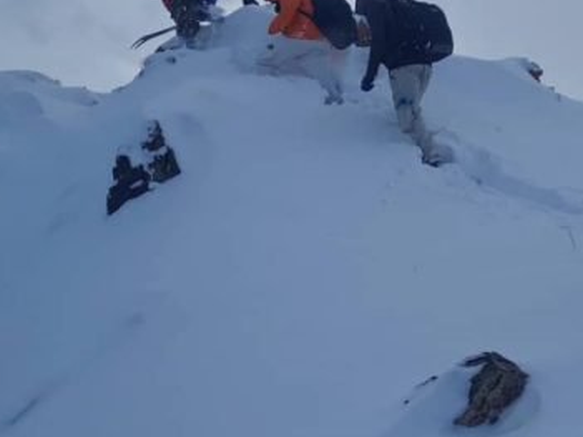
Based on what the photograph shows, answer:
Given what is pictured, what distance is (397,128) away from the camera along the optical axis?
30.6 ft

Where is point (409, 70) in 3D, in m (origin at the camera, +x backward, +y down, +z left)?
(-8.66, -1.52, -1.21)

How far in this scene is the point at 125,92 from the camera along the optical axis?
10988mm

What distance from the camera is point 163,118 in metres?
8.82

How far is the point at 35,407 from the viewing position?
20.1 feet

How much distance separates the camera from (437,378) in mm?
4355

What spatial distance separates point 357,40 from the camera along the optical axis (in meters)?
10.0

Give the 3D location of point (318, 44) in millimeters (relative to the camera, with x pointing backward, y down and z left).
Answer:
(-10225, -2097, -321)

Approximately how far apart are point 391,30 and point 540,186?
219 centimetres

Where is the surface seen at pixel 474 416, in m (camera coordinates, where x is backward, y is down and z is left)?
(-3.97, 0.94, -0.86)

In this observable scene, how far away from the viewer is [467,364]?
4.25 meters

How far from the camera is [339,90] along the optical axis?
1021 centimetres

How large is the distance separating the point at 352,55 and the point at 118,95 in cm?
300

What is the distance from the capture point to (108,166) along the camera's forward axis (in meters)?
9.01

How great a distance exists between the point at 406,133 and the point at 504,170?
1.12 meters

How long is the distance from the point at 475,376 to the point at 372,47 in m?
5.01
